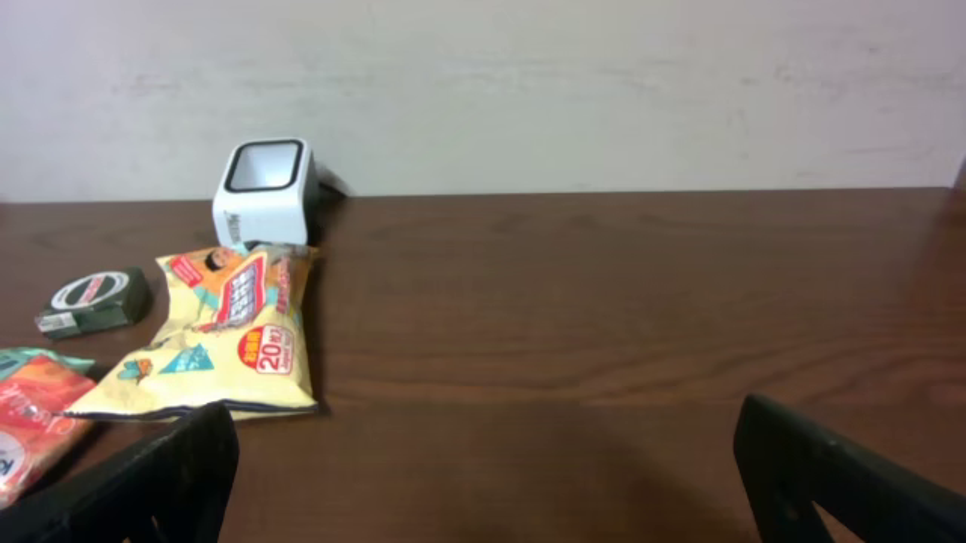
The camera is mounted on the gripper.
the snack bag at (222,355) left/right of gripper: left
jaw tips to the snack bag at (222,355) forward along the gripper's pointing direction: 0.177 m
